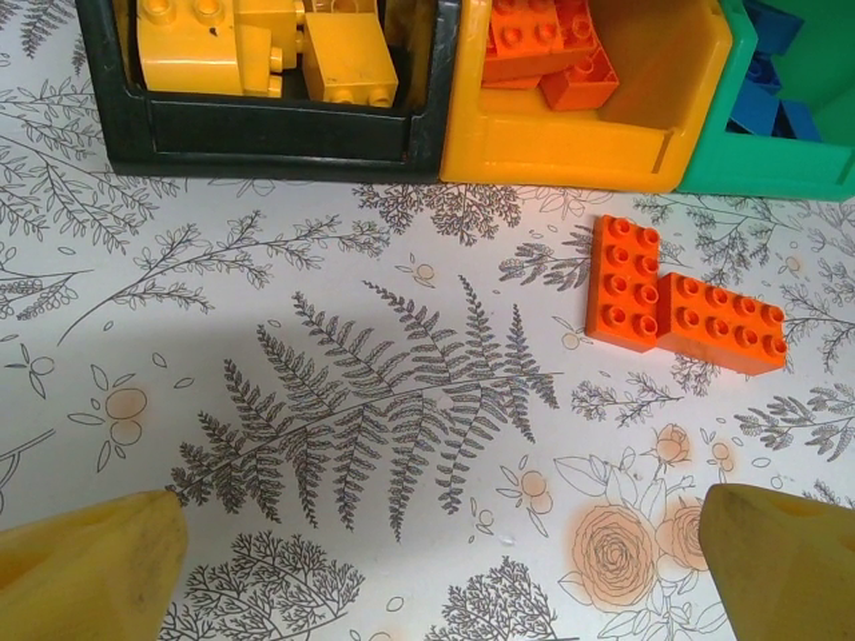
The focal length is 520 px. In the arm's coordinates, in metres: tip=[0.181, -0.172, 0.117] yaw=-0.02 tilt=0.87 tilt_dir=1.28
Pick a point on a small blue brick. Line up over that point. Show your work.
Small blue brick: pixel (776, 26)
Where the gripper would land: (353, 519)
Offset right in the picture: about 0.222 m
Offset up in the picture: about 0.261 m
Picture right, in the arm's axes = (cos(yaw), sin(yaw)) = (cos(-0.02), sin(-0.02)) = (1.000, -0.020)
Picture up, in the arm's axes = (-sin(yaw), cos(yaw)) = (0.020, 1.000)
Move = offset right * picture right + offset up * picture up = 0.222 * (1.000, -0.020) + 0.261 * (0.020, 1.000) = (0.227, 0.257) m
Target = tip + move = (0.181, -0.172) + (0.227, 0.257) = (0.408, 0.085) m
Length of the move = sqrt(0.227^2 + 0.257^2) = 0.343 m
Lined up before the move (within 0.02 m)? 0.343 >= 0.02, so no
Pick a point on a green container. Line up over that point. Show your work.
Green container: pixel (731, 163)
Where the gripper would land: (353, 519)
Offset right in the picture: about 0.168 m
Offset up in the picture: about 0.159 m
Picture right, in the arm's axes = (cos(yaw), sin(yaw)) = (cos(-0.02), sin(-0.02)) = (1.000, -0.020)
Picture up, in the arm's axes = (-sin(yaw), cos(yaw)) = (0.020, 1.000)
Move = offset right * picture right + offset up * picture up = 0.168 * (1.000, -0.020) + 0.159 * (0.020, 1.000) = (0.171, 0.156) m
Target = tip + move = (0.181, -0.172) + (0.171, 0.156) = (0.352, -0.016) m
Length of the move = sqrt(0.171^2 + 0.156^2) = 0.231 m
Lined up before the move (within 0.02 m)? 0.231 >= 0.02, so no
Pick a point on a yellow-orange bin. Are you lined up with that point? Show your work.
Yellow-orange bin: pixel (665, 46)
Where the gripper would land: (353, 519)
Offset right in the picture: about 0.126 m
Offset up in the picture: about 0.204 m
Picture right, in the arm's axes = (cos(yaw), sin(yaw)) = (cos(-0.02), sin(-0.02)) = (1.000, -0.020)
Picture up, in the arm's axes = (-sin(yaw), cos(yaw)) = (0.020, 1.000)
Move = offset right * picture right + offset up * picture up = 0.126 * (1.000, -0.020) + 0.204 * (0.020, 1.000) = (0.130, 0.201) m
Target = tip + move = (0.181, -0.172) + (0.130, 0.201) = (0.311, 0.029) m
Length of the move = sqrt(0.130^2 + 0.201^2) = 0.239 m
Lined up (within 0.02 m)? 0.239 >= 0.02, so no
